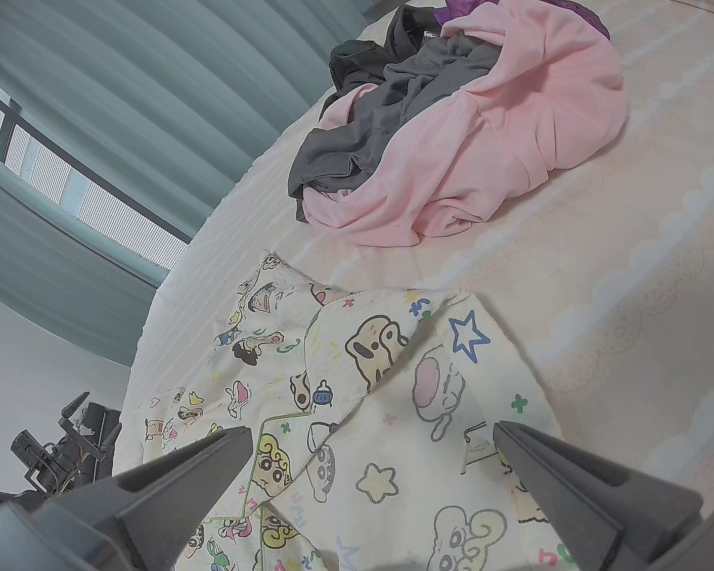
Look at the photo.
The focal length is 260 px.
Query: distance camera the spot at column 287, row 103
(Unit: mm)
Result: Approx. 1171 millimeters
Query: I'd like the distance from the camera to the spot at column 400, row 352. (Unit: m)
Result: Approx. 0.142 meters
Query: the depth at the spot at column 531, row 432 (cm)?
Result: Approx. 6.7 centimeters
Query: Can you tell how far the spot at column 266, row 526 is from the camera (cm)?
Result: Approx. 14.0 centimeters
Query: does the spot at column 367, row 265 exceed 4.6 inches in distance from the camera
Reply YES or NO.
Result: YES
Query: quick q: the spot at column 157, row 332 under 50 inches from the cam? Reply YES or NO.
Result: YES
